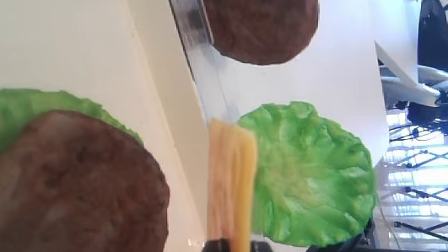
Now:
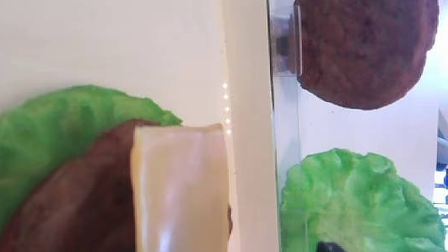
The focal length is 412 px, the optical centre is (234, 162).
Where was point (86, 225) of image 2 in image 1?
[23, 207]
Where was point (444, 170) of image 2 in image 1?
[405, 108]
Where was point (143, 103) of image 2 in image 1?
[59, 95]
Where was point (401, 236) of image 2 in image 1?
[335, 170]
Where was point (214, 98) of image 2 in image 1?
[137, 80]
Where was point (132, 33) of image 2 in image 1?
[39, 35]
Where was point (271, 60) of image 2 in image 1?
[180, 35]
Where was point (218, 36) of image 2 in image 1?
[127, 22]
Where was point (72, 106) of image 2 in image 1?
out of view
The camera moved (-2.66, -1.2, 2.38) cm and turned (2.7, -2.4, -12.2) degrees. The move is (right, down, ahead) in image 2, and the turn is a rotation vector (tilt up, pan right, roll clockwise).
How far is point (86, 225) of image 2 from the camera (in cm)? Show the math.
Match in image 1: (23, 207)
Lens distortion: small
Corrected for the turn = (23, 207) rotated by (-2.7, 2.4, 12.2) degrees = (37, 182)
Disparity in x = 37 - 86 = -49 px
Pixels from centre = 37 - 234 = -197 px
Depth = (focal length * move right - pixels from centre * move ahead) / disparity = (412 * (-2.66) - (-197) * 2.38) / (-49) = (-1095.92 - (-468.86)) / (-49) = -627.06 / (-49) = 12.8 cm
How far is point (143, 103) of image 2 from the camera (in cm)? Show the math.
Match in image 1: (59, 95)
Lens distortion: small
Corrected for the turn = (59, 95) rotated by (-2.7, 2.4, 12.2) degrees = (96, 83)
Disparity in x = 96 - 143 = -47 px
Pixels from centre = 96 - 234 = -138 px
Depth = (focal length * move right - pixels from centre * move ahead) / disparity = (412 * (-2.66) - (-138) * 2.38) / (-47) = (-1095.92 - (-328.44)) / (-47) = -767.48 / (-47) = 16.3 cm
